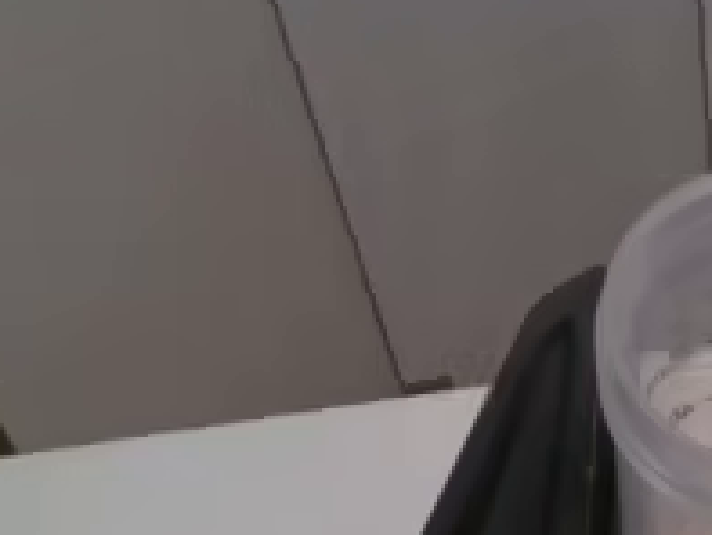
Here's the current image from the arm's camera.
What's the depth of the spot at pixel column 84, row 84 in this frame?
1135 millimeters.
What's the camera's distance to the spot at pixel column 30, row 312?
1242 millimeters.
What's the depth to the spot at pixel column 276, row 305?
1312 millimeters.
depth from camera for the spot at pixel column 348, row 70
1175 millimeters.
Could you work out the distance between the spot at pixel column 262, row 23 and the spot at pixel column 149, row 298?
311 millimeters.
Estimate depth: the spot at pixel column 262, row 23.
1139 millimeters.
How far does the camera sit from the spot at pixel column 435, row 99?
1194 millimeters.
